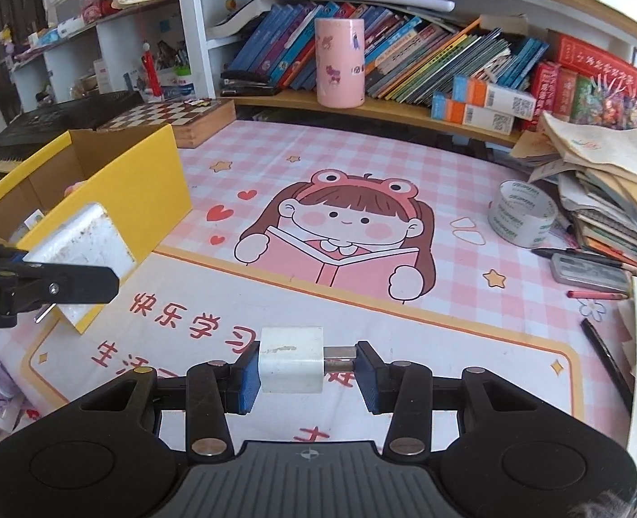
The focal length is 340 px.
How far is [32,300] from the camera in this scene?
8.9 centimetres

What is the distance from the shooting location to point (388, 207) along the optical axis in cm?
39.6

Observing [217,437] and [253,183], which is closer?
[217,437]

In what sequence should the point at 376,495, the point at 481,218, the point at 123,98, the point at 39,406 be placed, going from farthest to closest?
the point at 123,98, the point at 481,218, the point at 39,406, the point at 376,495

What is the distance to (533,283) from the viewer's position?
301 mm

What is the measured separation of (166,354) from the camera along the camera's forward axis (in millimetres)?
254

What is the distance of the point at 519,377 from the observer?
8.99 inches

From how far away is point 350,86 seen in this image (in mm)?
518

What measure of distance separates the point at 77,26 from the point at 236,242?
1.012m

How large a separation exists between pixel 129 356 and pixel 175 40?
0.998m

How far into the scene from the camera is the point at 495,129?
1.595ft

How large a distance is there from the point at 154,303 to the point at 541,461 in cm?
31.9

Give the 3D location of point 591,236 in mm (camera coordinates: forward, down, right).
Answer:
(316, -31, 340)

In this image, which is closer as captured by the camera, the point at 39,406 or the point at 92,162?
the point at 39,406

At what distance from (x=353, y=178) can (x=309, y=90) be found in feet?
0.990

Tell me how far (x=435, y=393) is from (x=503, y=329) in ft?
0.738

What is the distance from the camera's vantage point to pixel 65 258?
123 millimetres

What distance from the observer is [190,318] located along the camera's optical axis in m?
0.282

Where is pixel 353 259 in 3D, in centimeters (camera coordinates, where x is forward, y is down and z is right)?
(33.1, 0.1, 3.4)

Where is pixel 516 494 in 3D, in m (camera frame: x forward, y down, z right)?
(0.039, 0.039, 0.034)

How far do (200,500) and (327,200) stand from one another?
38.2cm

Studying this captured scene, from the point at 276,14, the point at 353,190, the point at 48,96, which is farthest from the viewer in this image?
the point at 48,96
